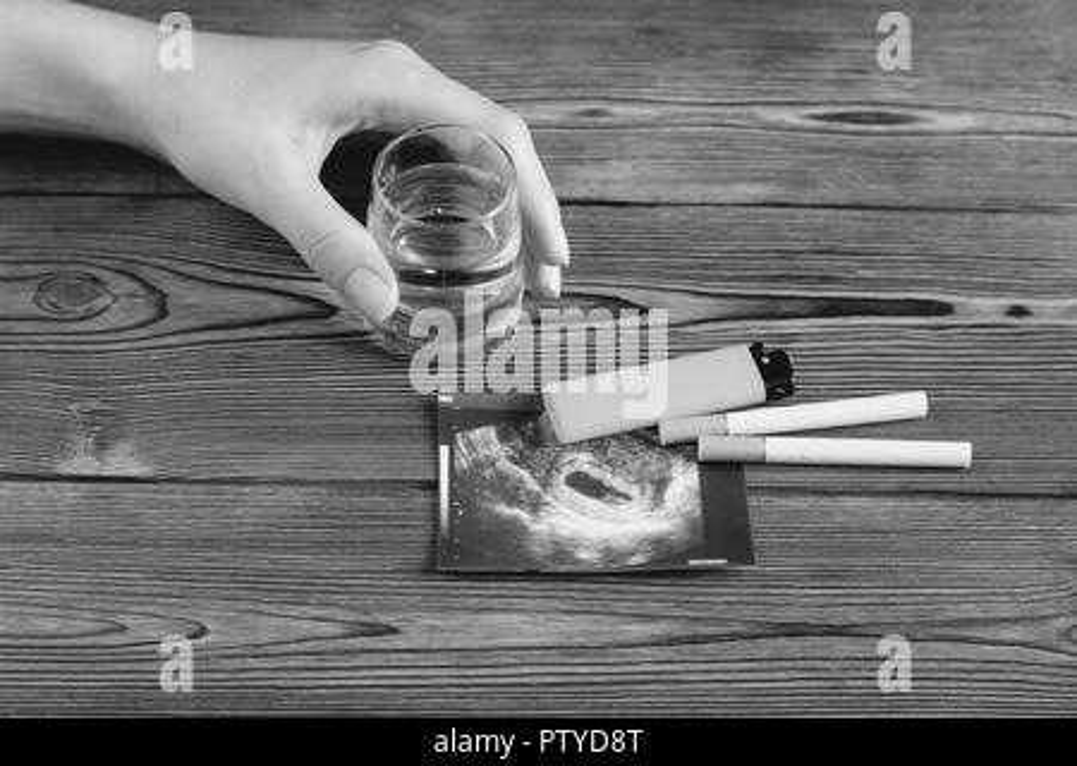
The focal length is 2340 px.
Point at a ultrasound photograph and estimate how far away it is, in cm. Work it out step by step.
Pixel: (577, 496)
Edge pixels: (441, 475), (747, 525)
Size in the image = √((747 − 441)² + (525 − 475)²) = 310 px
Actual size ≈ 9.7 cm
Distance from the camera = focal length × actual size ÷ size in the image = 2340 × 9.7 ÷ 310 = 73.2 cm
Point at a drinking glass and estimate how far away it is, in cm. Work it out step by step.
Pixel: (448, 238)
Edge pixels: (439, 125), (455, 345)
Size in the image = √((455 − 439)² + (345 − 125)²) = 221 px
Actual size ≈ 7.1 cm
Distance from the camera = focal length × actual size ÷ size in the image = 2340 × 7.1 ÷ 221 = 75.2 cm
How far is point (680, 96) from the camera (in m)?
0.830
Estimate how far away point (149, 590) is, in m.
0.706
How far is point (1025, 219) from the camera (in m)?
0.802
